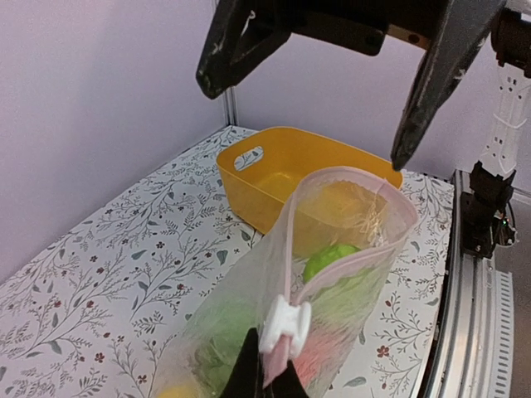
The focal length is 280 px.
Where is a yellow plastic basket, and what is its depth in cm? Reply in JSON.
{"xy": [290, 153], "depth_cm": 61.9}
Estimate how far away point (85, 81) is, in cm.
49.2
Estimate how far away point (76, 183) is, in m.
0.54
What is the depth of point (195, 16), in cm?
68.4
